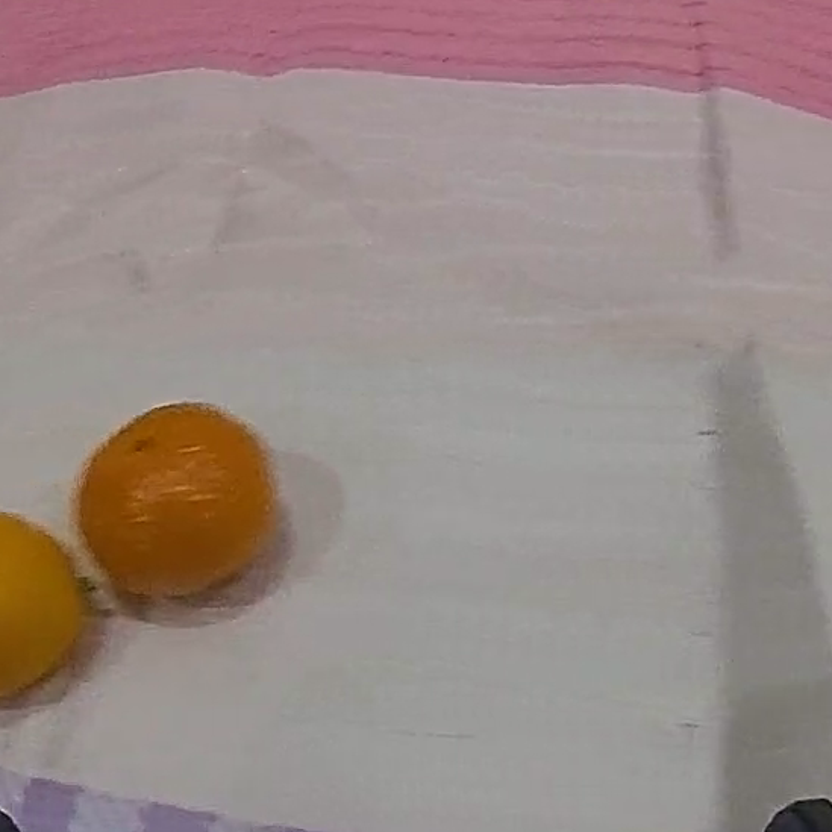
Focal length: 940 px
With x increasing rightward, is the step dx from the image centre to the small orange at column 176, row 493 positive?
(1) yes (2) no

2

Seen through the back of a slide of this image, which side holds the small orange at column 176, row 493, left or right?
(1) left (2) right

2

